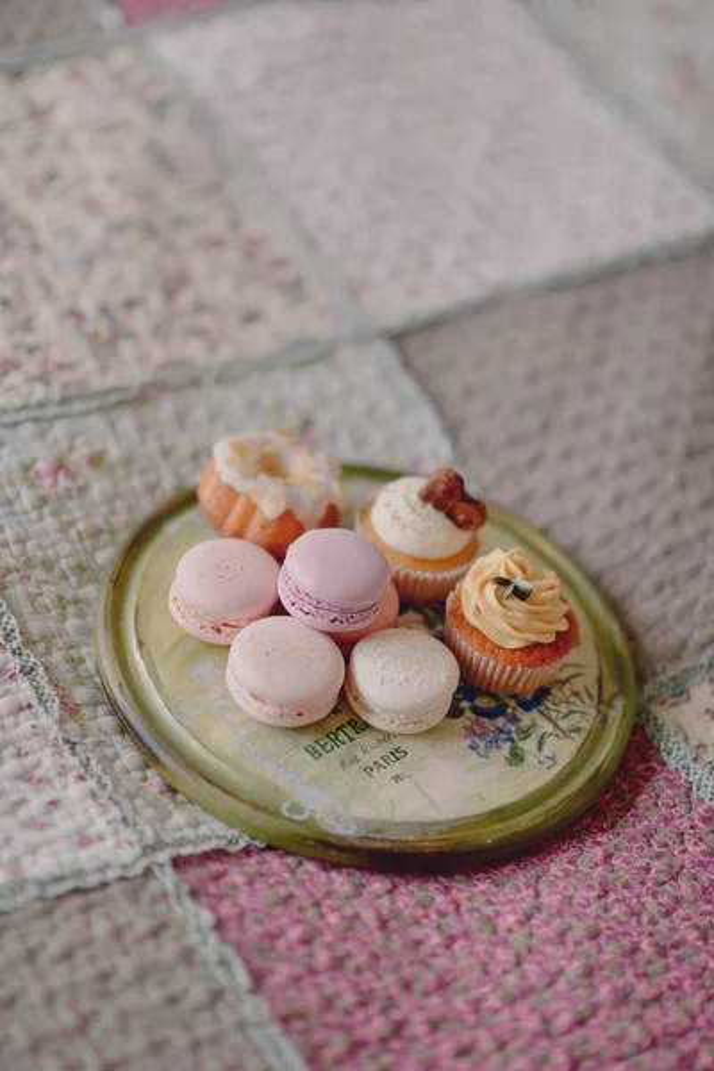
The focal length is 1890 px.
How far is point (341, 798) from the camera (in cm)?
68.3
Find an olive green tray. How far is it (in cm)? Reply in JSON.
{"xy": [354, 761], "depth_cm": 69.3}
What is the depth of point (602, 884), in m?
0.70
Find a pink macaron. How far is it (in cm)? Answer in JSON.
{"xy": [284, 672], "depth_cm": 68.2}
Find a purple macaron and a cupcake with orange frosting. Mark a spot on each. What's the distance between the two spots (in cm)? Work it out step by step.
Purple macaron: at (334, 581), depth: about 69.4 cm
Cupcake with orange frosting: at (509, 623), depth: about 71.0 cm
Offset across the image: about 6.7 cm
Depth offset = 71.0 - 69.4 = 1.6 cm
Total distance = sqrt(offset across the image^2 + depth offset^2) = sqrt(6.7^2 + 1.6^2) = 6.9 cm
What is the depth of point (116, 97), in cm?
95.9
